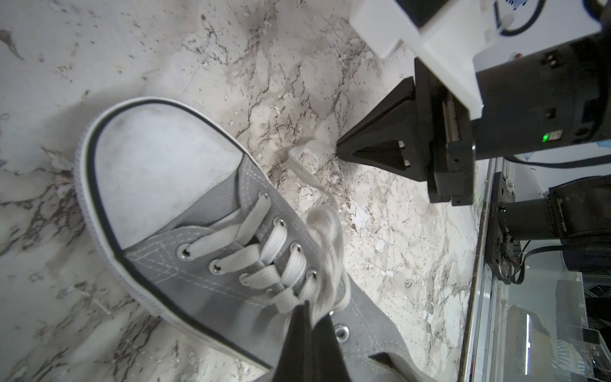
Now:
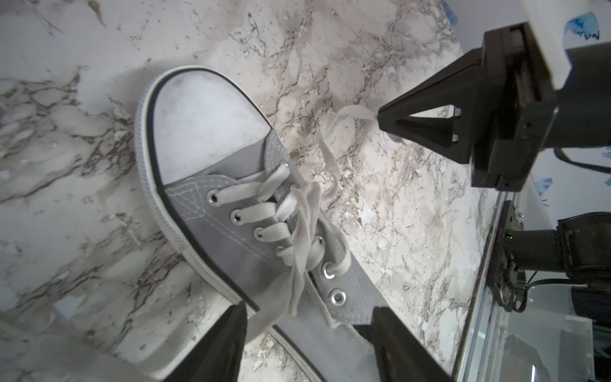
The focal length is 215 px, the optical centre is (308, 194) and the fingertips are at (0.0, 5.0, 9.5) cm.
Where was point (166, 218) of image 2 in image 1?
[133, 285]
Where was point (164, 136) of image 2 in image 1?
[112, 194]
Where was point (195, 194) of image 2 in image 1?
[162, 254]
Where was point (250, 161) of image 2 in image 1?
[223, 201]
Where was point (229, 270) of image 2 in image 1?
[217, 326]
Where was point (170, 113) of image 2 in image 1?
[115, 165]
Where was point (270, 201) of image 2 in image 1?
[252, 242]
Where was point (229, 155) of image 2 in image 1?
[197, 201]
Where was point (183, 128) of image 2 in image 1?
[134, 180]
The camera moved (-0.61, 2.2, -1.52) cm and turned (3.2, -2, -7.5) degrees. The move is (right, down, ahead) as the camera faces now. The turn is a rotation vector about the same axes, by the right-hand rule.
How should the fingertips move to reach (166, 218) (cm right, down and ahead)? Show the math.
Same point in image 1: (133, 285)
Lens distortion: small
With the camera's turn undone = (133, 285) rotated by (-3.2, 2, 7.5) degrees = (130, 273)
Disparity in y = 273 − 218 = 55 px
Pixels from centre = 273 − 194 = 79 px
Depth = (focal length × move down − pixels from centre × move ahead) / disparity = (215 × 2.2 − 79 × (-1.52)) / 55 = (473 − (-120.08)) / 55 = 593.08 / 55 = 10.8 cm
Right of the camera = (x − centre x) × depth / focal length = (166 − 308) × 10.8 / 215 = -7.1 cm
Down from the camera = (y − centre y) × depth / focal length = (218 − 194) × 10.8 / 215 = 1.2 cm
From the fingertips = (right, down, depth) − fingertips = (-7.1, 1.2, 10.8) − (0.0, 5.0, 9.5) = (-7.1, -3.8, 1.3) cm
Would the fingertips close on that exact spot? no
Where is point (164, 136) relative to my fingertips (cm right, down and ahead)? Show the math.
Same point in image 1: (112, 194)
Lens distortion: small
With the camera's turn undone = (112, 194) rotated by (-3.2, 2, 7.5) degrees = (126, 181)
Disparity in y = 181 − 136 = 45 px
Pixels from centre = 181 − 194 = -13 px
Depth = (focal length × move down − pixels from centre × move ahead) / disparity = (215 × 2.2 − (-13) × (-1.52)) / 45 = (473 − 19.76) / 45 = 453.24 / 45 = 10.1 cm
Right of the camera = (x − centre x) × depth / focal length = (164 − 308) × 10.1 / 215 = -6.8 cm
Down from the camera = (y − centre y) × depth / focal length = (136 − 194) × 10.1 / 215 = -2.7 cm
From the fingertips = (right, down, depth) − fingertips = (-6.8, -2.7, 10.1) − (0.0, 5.0, 9.5) = (-6.8, -7.7, 0.6) cm
Would the fingertips close on that exact spot? no
